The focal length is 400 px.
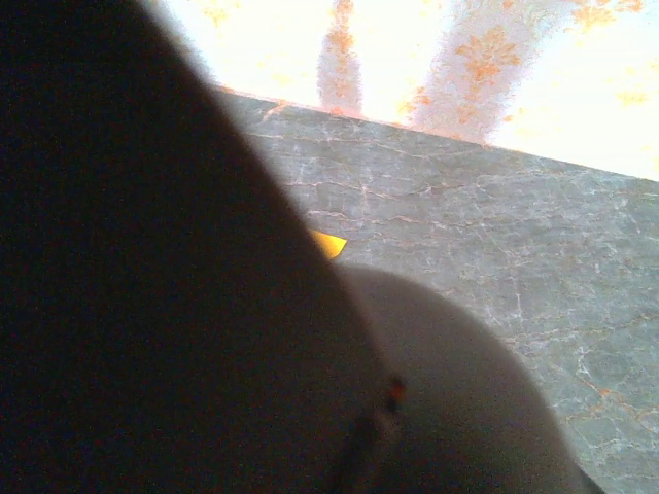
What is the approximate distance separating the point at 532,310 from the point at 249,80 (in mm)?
394

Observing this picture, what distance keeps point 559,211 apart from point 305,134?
0.28 m

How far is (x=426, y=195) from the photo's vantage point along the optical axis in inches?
16.16

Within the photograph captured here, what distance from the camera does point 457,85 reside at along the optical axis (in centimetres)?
41.9

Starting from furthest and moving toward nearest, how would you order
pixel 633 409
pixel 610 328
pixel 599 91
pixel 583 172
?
pixel 583 172, pixel 599 91, pixel 610 328, pixel 633 409

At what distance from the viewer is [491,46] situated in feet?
1.24

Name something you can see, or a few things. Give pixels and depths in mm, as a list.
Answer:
- table (494, 237): 385 mm

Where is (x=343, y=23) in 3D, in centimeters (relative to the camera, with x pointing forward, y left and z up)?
(39.7, -1.0, 21.9)

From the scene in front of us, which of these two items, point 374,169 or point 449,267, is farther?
point 374,169

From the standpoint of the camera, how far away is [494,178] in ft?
1.41

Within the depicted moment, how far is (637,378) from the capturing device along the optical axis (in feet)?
1.03

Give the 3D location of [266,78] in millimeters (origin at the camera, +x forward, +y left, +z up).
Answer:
(472, 79, 194)

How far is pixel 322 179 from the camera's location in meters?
0.41

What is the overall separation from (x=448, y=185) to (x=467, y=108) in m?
0.09

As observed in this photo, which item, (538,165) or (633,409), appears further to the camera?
(538,165)

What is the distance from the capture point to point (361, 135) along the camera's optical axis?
45.7 centimetres

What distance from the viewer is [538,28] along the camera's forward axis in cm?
35.5

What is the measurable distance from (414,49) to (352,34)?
0.210 ft
